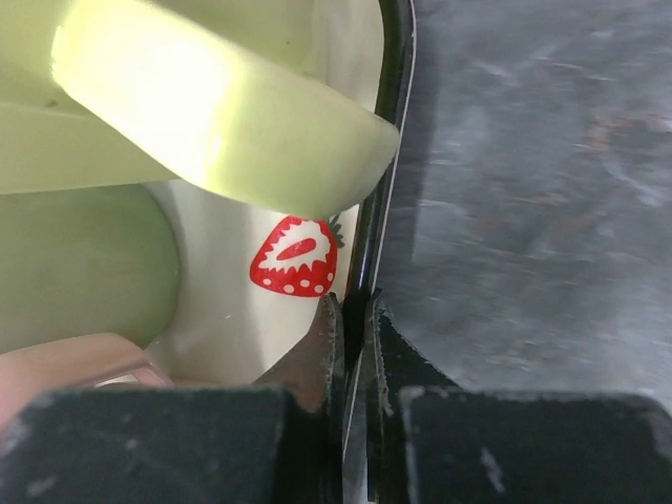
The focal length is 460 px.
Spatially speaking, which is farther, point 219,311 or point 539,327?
point 219,311

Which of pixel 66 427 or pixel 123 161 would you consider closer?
pixel 66 427

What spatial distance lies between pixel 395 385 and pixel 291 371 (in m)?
0.020

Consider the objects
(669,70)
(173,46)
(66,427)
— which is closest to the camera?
(66,427)

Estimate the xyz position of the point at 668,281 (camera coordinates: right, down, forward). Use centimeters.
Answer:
(9.3, 0.8, 12.0)

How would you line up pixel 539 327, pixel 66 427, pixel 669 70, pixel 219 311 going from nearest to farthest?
pixel 66 427, pixel 669 70, pixel 539 327, pixel 219 311

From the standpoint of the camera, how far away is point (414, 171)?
144mm

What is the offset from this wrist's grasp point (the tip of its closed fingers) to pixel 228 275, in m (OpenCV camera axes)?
(-0.048, -0.008, 0.027)

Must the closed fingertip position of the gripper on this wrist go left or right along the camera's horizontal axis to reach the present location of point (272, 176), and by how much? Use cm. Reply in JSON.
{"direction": "left", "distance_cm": 1.9}

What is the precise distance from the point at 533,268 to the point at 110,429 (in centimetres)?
12.6

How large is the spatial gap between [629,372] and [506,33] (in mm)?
105

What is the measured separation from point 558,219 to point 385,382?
8.3 cm

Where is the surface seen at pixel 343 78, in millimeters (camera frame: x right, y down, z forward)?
(3, -55, 144)

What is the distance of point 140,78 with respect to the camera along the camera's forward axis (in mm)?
88

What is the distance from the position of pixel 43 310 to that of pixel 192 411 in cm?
11.5

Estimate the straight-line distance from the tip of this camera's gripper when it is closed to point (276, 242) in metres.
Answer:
0.038

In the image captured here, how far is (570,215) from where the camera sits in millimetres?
128

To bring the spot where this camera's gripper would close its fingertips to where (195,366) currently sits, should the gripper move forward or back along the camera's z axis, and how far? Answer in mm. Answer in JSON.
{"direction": "forward", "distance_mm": 41}

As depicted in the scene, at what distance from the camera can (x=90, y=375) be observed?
105mm

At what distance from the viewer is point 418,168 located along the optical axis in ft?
0.470

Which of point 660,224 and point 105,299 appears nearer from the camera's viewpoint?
point 660,224

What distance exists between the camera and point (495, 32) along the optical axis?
0.128m

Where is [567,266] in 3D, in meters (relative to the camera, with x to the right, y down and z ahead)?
(0.069, 0.004, 0.130)

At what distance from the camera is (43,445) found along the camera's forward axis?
0.109 feet

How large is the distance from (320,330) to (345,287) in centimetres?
4.4

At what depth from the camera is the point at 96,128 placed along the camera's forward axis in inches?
4.63

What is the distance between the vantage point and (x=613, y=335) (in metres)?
0.128
